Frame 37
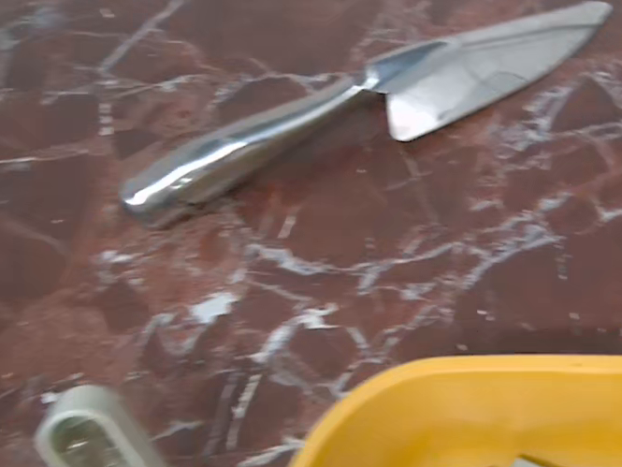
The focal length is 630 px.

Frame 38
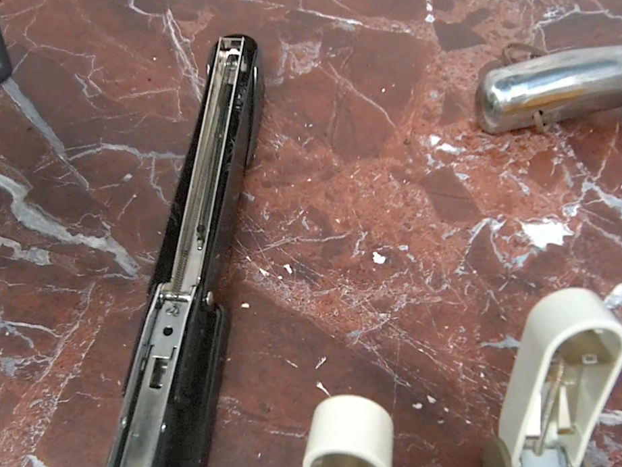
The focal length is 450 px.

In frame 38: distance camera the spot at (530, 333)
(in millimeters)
Around 130 mm.
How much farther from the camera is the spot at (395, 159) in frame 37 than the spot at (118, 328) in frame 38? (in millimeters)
150 mm.
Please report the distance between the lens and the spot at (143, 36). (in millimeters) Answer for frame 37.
Around 475 mm.
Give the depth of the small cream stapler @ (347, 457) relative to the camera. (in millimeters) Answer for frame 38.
Around 108 mm.
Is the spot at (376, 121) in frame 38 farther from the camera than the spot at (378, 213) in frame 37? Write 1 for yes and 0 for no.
0
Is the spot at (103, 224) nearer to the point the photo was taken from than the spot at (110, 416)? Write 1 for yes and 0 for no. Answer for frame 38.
0
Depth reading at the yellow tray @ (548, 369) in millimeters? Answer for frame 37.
Around 194 mm.
